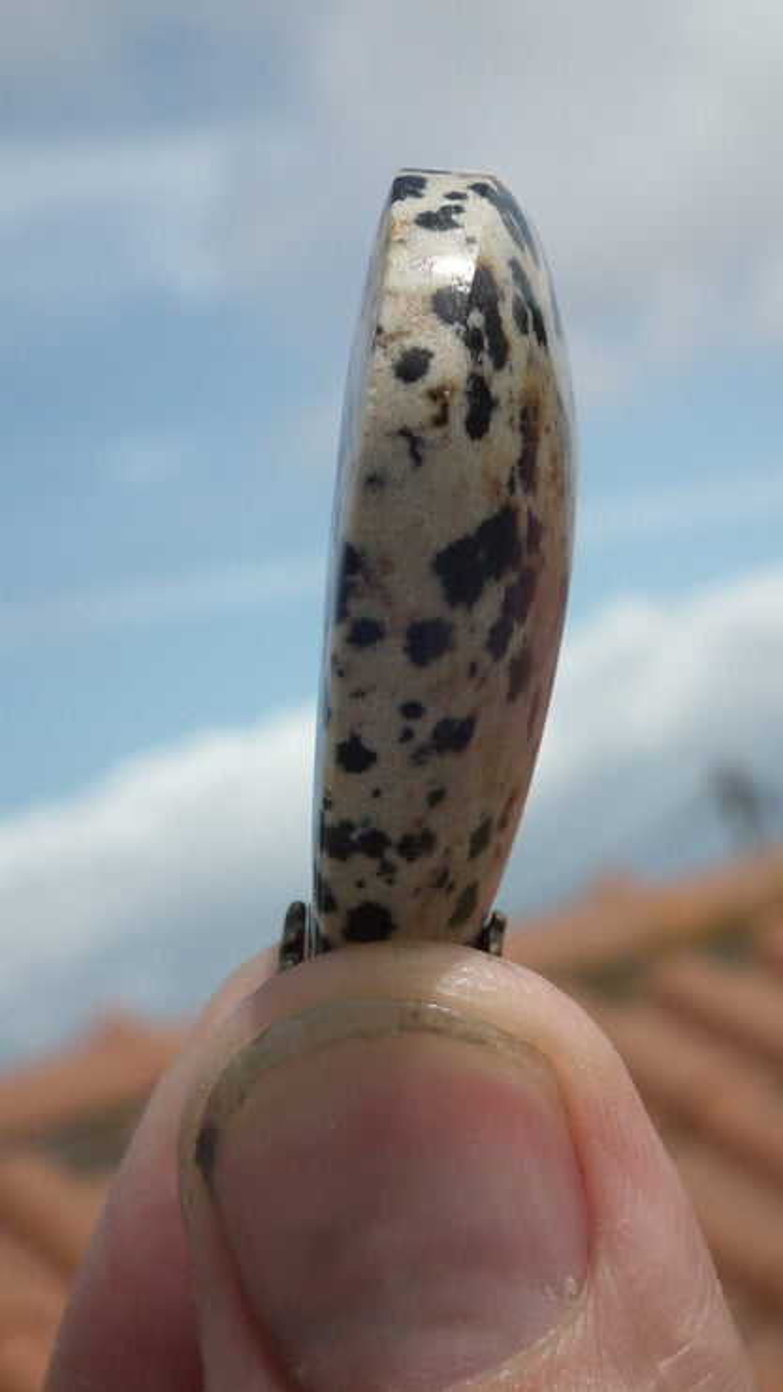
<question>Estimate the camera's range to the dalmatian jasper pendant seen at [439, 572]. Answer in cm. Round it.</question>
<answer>roughly 9 cm</answer>
